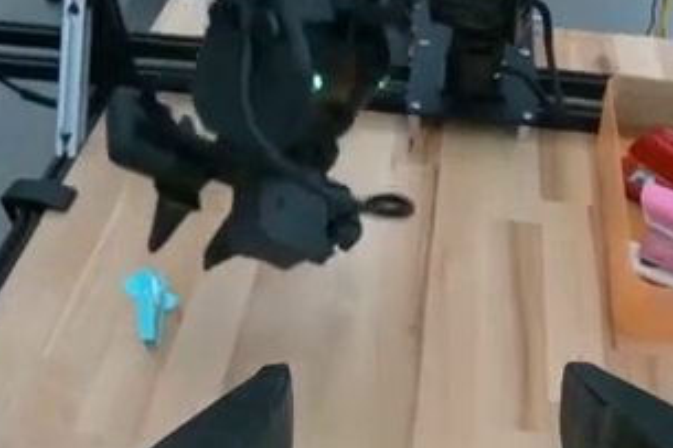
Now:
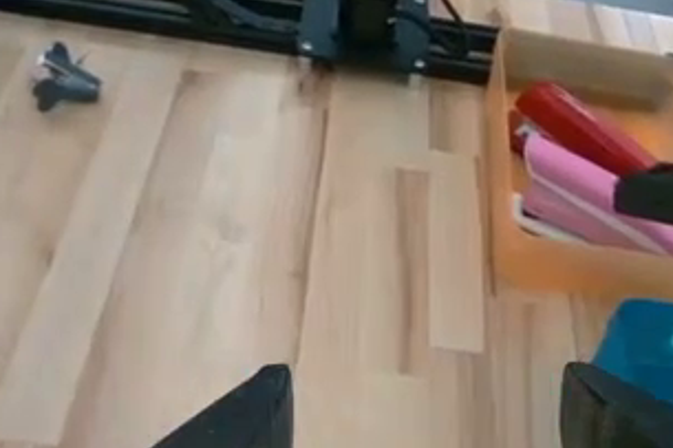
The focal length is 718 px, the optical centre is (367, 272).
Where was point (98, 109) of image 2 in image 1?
hidden
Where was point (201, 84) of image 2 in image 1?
hidden
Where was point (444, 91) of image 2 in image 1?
[554, 141]
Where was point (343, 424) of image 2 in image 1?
out of view
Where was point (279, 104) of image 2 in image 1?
[391, 163]
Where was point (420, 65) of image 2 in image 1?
[528, 117]
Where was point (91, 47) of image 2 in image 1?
hidden
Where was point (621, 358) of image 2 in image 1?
out of view
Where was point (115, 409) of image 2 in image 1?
out of view
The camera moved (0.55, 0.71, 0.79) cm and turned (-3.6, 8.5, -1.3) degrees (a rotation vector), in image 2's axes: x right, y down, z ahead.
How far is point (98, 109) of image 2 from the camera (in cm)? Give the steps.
Match in image 1: hidden, so can't triangulate
Estimated depth ≈ 61.4 cm
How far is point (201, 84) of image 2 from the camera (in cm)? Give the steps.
Match in image 1: hidden, so can't triangulate
Estimated depth ≈ 65.2 cm
